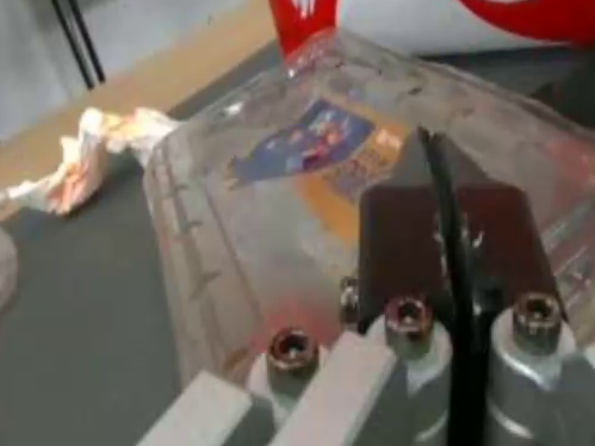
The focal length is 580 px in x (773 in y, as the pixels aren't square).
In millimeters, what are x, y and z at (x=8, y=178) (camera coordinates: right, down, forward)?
(-239, -29, 524)

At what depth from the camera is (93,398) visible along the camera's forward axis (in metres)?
0.21

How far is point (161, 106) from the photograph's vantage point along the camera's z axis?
0.49m

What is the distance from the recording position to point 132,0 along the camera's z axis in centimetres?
294.0

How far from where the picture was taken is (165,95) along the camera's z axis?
0.52 metres

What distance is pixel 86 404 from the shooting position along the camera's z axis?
0.692 ft

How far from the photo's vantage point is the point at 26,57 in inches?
104.79

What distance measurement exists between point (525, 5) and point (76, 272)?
0.752 feet

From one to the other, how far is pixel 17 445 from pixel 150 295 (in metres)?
0.06

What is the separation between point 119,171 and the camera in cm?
38.6

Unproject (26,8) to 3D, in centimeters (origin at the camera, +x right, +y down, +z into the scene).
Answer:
(-114.8, -69.4, 262.9)

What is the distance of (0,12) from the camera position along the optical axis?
2.58 m

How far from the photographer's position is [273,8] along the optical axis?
1.252 ft

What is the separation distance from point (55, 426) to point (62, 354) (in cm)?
3.8

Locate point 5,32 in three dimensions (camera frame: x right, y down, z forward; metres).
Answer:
(-1.219, -0.607, 2.602)
